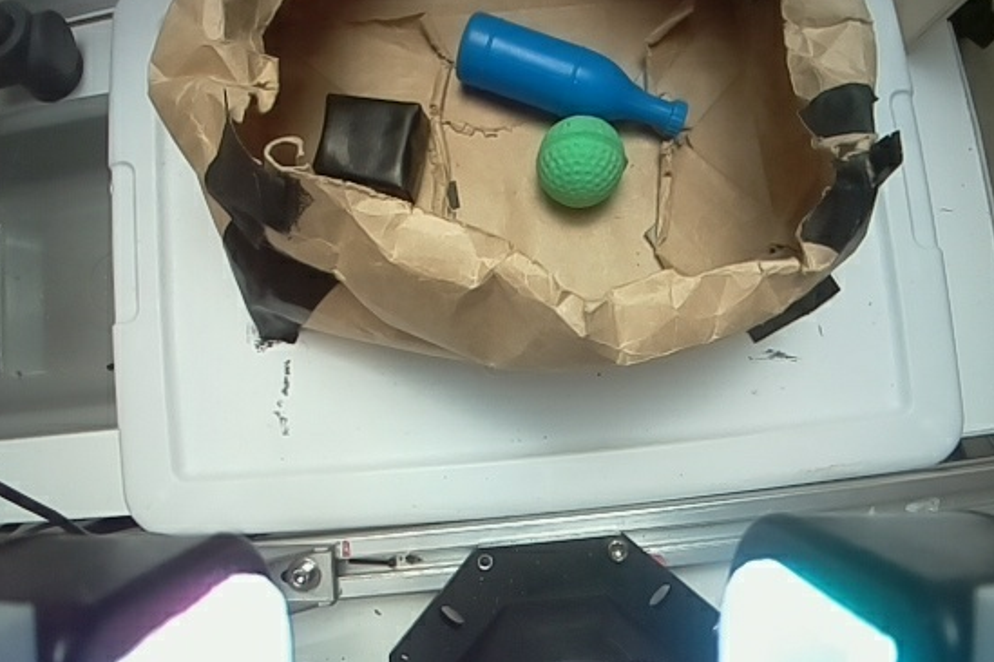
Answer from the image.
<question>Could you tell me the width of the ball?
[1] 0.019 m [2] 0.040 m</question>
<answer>2</answer>
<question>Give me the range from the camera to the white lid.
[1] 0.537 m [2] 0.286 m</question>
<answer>2</answer>
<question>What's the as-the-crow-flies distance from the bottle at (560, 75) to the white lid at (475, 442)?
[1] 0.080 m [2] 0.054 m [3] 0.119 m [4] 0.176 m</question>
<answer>4</answer>
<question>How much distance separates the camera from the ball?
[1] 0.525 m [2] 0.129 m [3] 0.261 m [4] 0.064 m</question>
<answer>3</answer>
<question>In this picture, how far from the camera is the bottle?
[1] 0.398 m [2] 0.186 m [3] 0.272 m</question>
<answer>3</answer>
